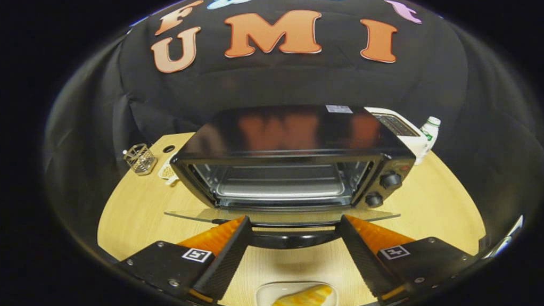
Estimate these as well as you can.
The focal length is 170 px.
How far from the camera would you say the surface at (358,115) is, in centimeters? Leave out the unit.
=> 34.2
What is the Euclidean distance between the surface at (298,280) and the surface at (358,115), in centimeters? Leave out the unit.
=> 40.6
The surface at (279,176) is it farther from camera than the surface at (298,280)? True or false?
=> true
